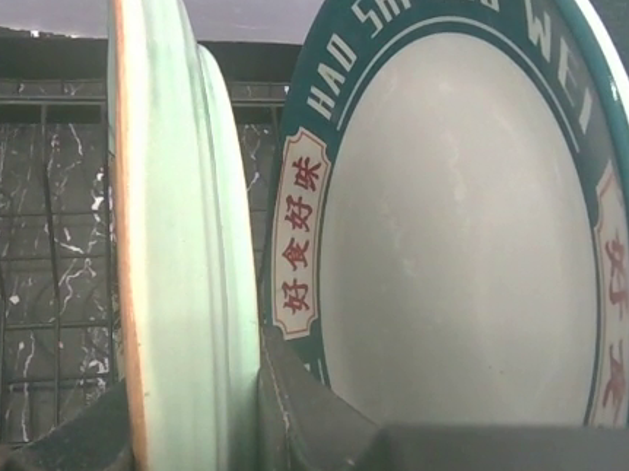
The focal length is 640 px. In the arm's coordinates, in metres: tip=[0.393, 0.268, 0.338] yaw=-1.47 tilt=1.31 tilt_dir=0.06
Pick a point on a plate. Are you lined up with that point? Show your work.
Plate: at (181, 187)
Going straight down, the gripper lands at: (194, 334)
Error right in the picture ~ -0.006 m
Error up in the picture ~ 0.008 m
Picture right, in the arm's axes = (cos(yaw), sin(yaw)) = (cos(-1.47), sin(-1.47)) = (0.101, -0.995)
Picture up, in the arm's axes = (-sin(yaw), cos(yaw)) = (0.995, 0.101)
Move = error right * picture right + error up * picture up = -0.006 * (0.101, -0.995) + 0.008 * (0.995, 0.101) = (0.007, 0.007) m
New position = tip + move = (0.393, 0.268) + (0.007, 0.007) = (0.400, 0.275) m
Length of the move = sqrt(0.007**2 + 0.007**2) = 0.010 m
Lined up (within 0.02 m)? 0.010 < 0.02, so yes
